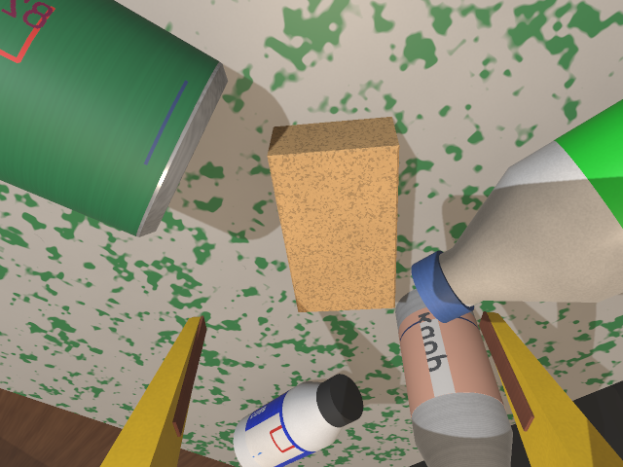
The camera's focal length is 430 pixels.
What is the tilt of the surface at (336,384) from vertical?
1°
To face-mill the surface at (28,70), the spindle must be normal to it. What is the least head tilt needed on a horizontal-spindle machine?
56°
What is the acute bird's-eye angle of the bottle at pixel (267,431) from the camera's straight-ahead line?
39°
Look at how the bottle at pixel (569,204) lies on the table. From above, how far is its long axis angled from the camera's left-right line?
42°
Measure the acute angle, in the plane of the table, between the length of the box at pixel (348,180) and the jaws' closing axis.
84°
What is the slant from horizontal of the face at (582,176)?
70°
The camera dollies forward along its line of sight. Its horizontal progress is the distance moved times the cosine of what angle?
50°
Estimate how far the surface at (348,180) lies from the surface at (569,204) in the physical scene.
8 centimeters
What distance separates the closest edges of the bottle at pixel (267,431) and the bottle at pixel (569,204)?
10 centimeters
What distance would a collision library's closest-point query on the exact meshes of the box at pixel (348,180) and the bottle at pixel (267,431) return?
8 centimeters
